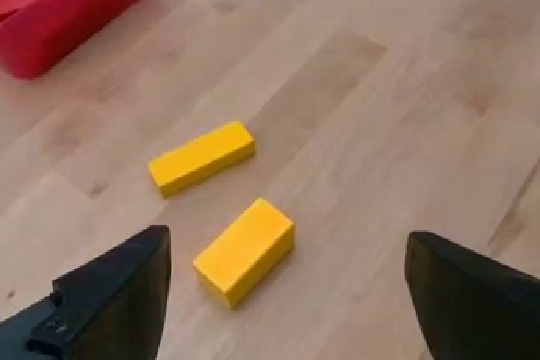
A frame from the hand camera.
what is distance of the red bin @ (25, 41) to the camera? About 41.1 centimetres from the camera.
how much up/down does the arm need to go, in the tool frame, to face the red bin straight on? 1.3 centimetres up in the wrist view.
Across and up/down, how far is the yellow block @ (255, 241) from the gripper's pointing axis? Move the gripper 0.2 centimetres left and 8.9 centimetres down.
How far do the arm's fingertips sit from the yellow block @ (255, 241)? Something like 19.5 centimetres.
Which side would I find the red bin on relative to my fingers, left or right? Confirmed: left.
